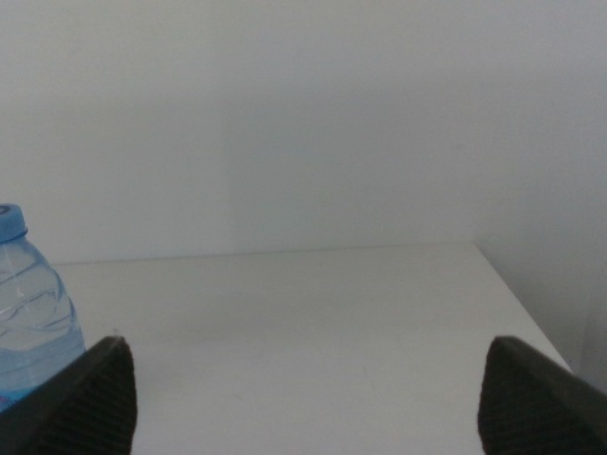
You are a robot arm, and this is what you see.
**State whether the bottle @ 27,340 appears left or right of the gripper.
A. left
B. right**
A

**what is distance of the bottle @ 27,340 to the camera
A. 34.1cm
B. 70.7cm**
A

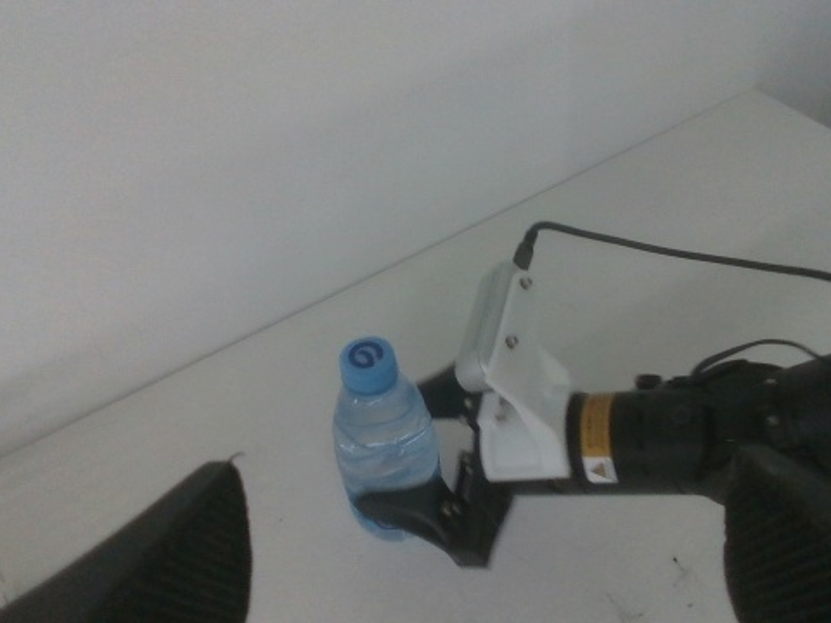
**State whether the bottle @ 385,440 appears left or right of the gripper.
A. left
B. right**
A

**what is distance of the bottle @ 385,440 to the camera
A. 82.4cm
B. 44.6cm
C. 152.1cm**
B

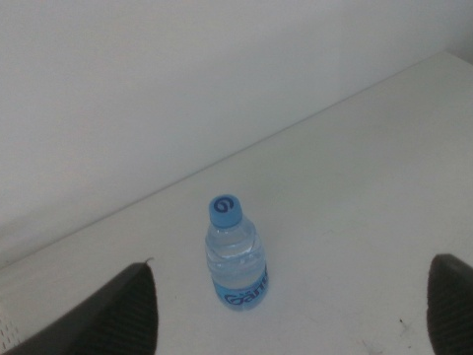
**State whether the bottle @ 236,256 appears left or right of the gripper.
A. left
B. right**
A

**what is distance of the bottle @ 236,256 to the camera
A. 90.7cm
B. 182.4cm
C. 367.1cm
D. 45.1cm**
D

